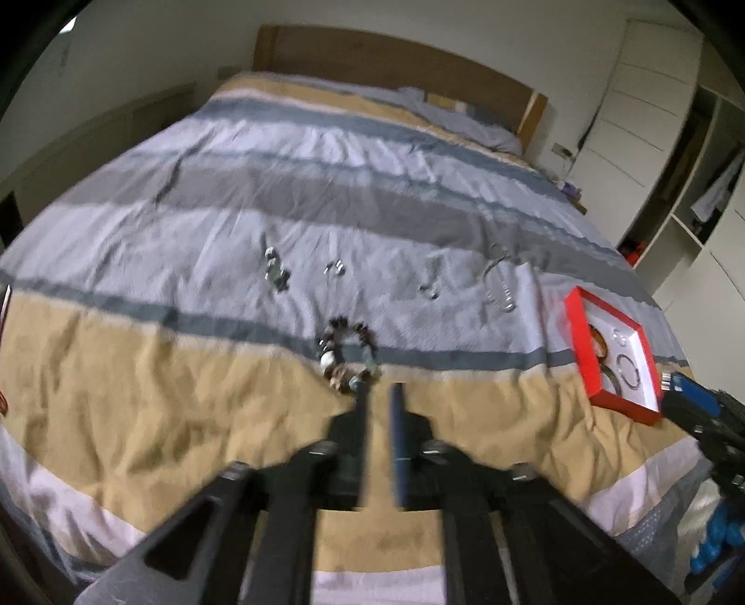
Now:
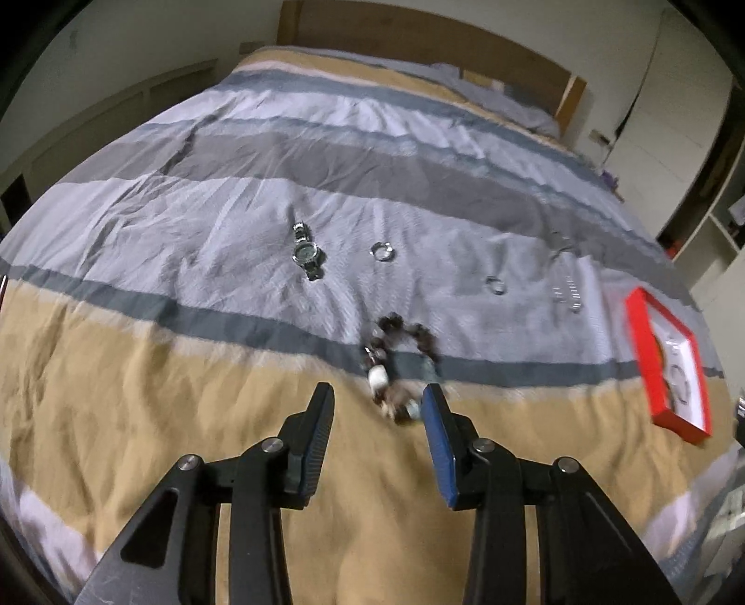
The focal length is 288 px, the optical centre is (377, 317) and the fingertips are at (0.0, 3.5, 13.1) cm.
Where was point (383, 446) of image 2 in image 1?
[331, 407]
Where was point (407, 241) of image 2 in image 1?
[355, 260]
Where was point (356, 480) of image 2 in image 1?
[309, 431]
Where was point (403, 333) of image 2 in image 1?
[349, 330]
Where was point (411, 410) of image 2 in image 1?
[352, 384]
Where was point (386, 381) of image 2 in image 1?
[333, 362]
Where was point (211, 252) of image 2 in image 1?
[202, 272]
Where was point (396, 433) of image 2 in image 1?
[340, 399]
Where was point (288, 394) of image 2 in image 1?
[262, 372]
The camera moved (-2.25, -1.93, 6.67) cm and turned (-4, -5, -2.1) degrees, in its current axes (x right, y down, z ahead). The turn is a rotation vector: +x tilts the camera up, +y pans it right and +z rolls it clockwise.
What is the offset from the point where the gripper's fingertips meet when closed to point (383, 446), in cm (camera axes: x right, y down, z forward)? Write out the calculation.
In image 1: (331, 407)
Lens distortion: small
With the camera's turn undone = (331, 407) rotated by (4, 5, 2.1) degrees = (354, 383)
Disparity in y = 383 - 446 = -63 px
Pixels from centre = 383 - 317 = 66 px
Depth = (focal length * move down - pixels from centre * move ahead) / disparity = (288 * (-1.93) - 66 * 6.67) / (-63) = (-555.84 - 440.22) / (-63) = -996.06 / (-63) = 15.8 cm
Right of the camera: about 0.4 cm
Down from the camera: about 7.6 cm
Offset = (right, down, depth) - fingertips = (0.4, 7.6, 15.8) - (0.0, 3.5, 13.1) = (0.4, 4.1, 2.7) cm
Between the fingers? no
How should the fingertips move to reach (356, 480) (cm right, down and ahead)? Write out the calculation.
In image 1: (309, 431)
Lens distortion: too large to triangulate
Depth: about 13.8 cm
Right of the camera: about -1.2 cm
Down from the camera: about 8.9 cm
Offset = (right, down, depth) - fingertips = (-1.2, 8.9, 13.8) - (0.0, 3.5, 13.1) = (-1.2, 5.4, 0.7) cm
Between the fingers? no
